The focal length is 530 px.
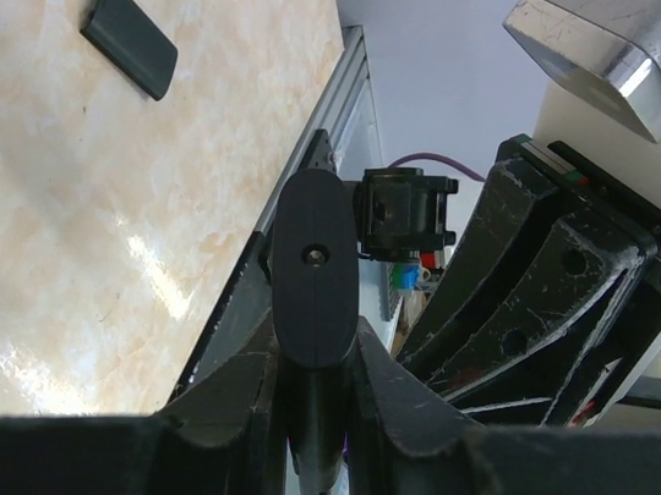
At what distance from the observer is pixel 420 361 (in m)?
0.188

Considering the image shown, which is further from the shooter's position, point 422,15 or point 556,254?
point 422,15

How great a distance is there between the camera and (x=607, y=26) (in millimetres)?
122

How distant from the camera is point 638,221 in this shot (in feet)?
0.520

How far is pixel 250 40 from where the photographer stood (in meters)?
0.437

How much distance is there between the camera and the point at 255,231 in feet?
1.545

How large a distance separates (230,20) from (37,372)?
0.942 feet

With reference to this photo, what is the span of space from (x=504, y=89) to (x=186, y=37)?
1.697 feet

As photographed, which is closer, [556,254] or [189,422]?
[189,422]

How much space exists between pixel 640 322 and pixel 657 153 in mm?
56

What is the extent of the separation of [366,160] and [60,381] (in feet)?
1.957

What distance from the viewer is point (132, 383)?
0.321m

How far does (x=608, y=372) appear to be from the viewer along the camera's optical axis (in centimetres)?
18.2

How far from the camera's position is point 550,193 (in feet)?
0.534

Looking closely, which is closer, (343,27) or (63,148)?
(63,148)

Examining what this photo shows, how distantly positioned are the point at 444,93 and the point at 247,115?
413mm

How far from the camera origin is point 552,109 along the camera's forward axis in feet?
0.578

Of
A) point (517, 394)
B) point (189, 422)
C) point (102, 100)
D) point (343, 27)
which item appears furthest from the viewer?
point (343, 27)

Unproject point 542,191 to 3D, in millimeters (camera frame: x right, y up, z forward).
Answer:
(65, 17, 164)

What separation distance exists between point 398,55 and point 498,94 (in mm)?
150

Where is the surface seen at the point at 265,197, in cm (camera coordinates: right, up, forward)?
(-6.0, 4.6, 48.4)

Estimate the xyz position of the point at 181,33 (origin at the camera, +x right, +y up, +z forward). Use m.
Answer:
(-0.098, 0.141, 0.347)

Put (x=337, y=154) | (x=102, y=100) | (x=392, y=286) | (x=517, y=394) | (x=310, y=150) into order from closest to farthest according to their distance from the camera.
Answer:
(x=517, y=394) < (x=102, y=100) < (x=310, y=150) < (x=337, y=154) < (x=392, y=286)
